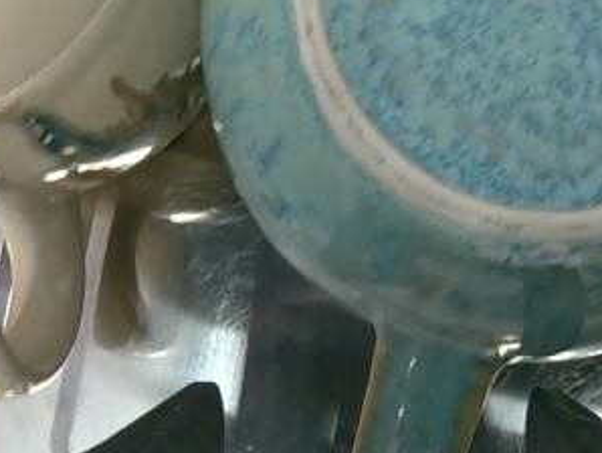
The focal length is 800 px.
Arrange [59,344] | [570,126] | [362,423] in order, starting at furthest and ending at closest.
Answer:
[59,344] → [362,423] → [570,126]

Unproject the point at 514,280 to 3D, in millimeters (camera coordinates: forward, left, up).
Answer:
(110, -30, -7)

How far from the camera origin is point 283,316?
0.20 m

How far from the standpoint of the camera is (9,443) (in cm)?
20.2

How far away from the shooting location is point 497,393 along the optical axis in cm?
18.8

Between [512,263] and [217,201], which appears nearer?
[512,263]

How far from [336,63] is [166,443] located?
0.06 meters

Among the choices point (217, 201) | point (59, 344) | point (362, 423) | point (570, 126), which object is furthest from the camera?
point (217, 201)

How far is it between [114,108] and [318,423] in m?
0.09

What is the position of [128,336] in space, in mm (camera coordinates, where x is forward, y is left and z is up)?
(201, 42, -28)

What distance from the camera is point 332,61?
4.35 inches

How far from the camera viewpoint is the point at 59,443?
0.660 ft

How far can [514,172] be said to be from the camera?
0.11 meters

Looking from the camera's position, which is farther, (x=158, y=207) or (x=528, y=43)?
(x=158, y=207)

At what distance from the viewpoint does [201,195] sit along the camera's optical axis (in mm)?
202

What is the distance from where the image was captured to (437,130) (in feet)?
0.36

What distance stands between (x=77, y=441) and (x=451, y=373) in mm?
114

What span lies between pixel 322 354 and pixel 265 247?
0.03 metres

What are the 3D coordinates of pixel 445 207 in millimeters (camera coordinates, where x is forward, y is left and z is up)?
(108, -20, 3)

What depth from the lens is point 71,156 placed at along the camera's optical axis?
151mm

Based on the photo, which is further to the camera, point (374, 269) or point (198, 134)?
point (198, 134)

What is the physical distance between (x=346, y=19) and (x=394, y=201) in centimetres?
2.6

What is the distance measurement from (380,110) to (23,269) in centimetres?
9.7
